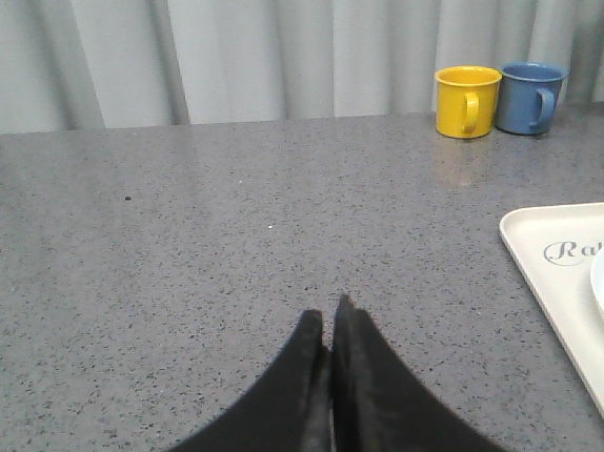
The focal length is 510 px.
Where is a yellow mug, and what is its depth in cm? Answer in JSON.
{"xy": [466, 88], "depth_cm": 58.4}
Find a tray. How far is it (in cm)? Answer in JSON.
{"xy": [552, 242], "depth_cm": 42.4}
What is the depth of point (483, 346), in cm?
33.2
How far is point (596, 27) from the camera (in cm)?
68.3
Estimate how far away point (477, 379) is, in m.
0.309
